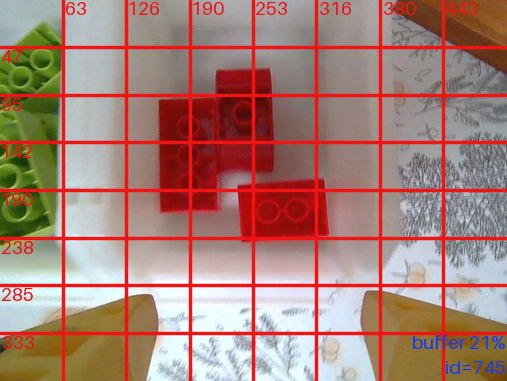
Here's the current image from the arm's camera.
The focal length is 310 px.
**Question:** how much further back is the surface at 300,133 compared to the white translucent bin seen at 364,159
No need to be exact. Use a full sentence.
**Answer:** The depth of the surface at 300,133 minus the depth of the white translucent bin seen at 364,159 comes out to 7cm.

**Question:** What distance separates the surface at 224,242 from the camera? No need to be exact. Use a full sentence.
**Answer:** In this image, the depth of the surface at 224,242 is roughly 19cm.

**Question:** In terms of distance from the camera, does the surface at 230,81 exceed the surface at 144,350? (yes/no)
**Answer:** yes

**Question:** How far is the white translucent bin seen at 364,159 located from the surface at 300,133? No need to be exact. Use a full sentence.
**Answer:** The segment joining the white translucent bin seen at 364,159 and the surface at 300,133 has a length of 8cm.

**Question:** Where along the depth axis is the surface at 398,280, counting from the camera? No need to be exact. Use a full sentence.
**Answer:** The camera is separated from the surface at 398,280 by 19cm.

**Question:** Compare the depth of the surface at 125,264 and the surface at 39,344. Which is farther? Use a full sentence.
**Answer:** From the camera's viewpoint, the farther of the surface at 125,264 and the surface at 39,344 is the surface at 125,264.

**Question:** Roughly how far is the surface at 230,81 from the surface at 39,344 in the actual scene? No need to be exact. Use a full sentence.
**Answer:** The distance of the surface at 230,81 from the surface at 39,344 is about 15cm.

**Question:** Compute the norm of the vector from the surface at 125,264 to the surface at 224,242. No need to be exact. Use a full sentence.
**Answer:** A straight line from the surface at 125,264 to the surface at 224,242 would be 7cm long.

